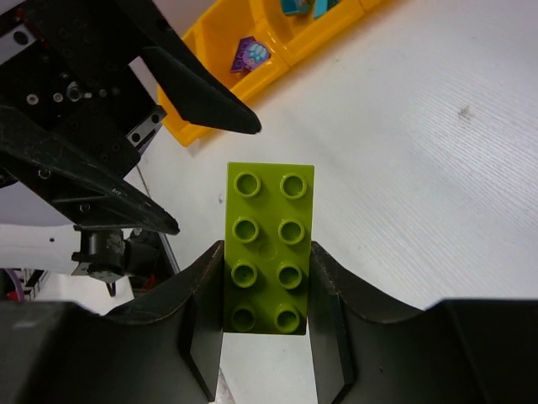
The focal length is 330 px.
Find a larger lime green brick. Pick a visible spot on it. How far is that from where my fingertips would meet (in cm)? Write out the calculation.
Where the fingertips would meet: at (266, 247), depth ≈ 14.9 cm
Larger lime green brick: at (270, 195), depth ≈ 11.6 cm
Forward = object depth − fingertip depth = 11.6 − 14.9 = -3.3 cm
Right of the fingertips ≈ 0.1 cm
Down from the fingertips ≈ -2.3 cm
Distance = √(forward² + right² + down²) = √((-3.3)² + 0.1² + (-2.3)²) = 4.0 cm
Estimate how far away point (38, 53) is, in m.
0.171
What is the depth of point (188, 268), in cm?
10.7
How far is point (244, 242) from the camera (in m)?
0.113
